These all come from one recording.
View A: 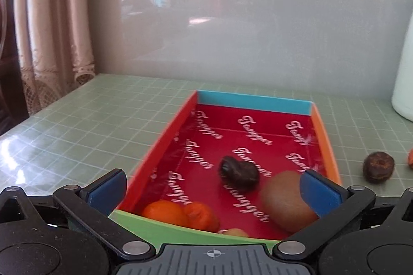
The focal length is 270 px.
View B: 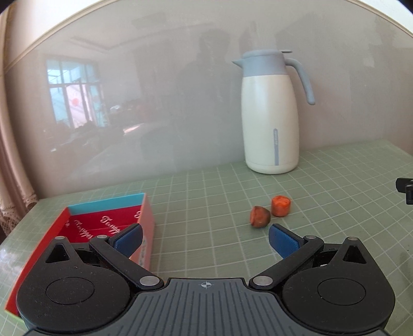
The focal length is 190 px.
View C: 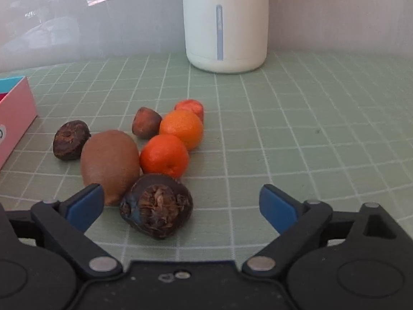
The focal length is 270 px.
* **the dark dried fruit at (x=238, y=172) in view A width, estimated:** 4.3 centimeters
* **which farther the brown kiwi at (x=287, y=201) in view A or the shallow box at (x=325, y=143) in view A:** The shallow box
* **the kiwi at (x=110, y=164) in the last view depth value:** 18.4 centimeters
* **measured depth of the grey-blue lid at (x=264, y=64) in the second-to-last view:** 32.0 centimeters
